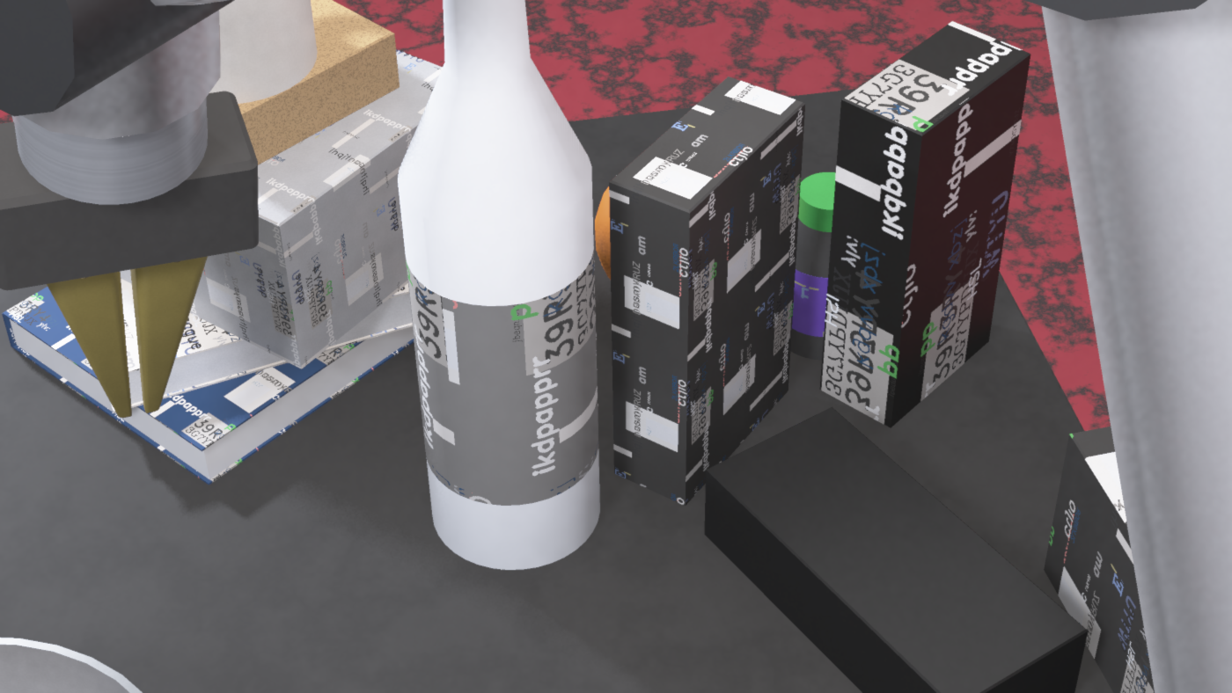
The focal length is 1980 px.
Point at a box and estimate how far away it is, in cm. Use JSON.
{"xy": [920, 219], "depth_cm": 85.7}
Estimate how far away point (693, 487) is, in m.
0.894
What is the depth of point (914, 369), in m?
0.924
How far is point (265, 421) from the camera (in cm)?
92.4
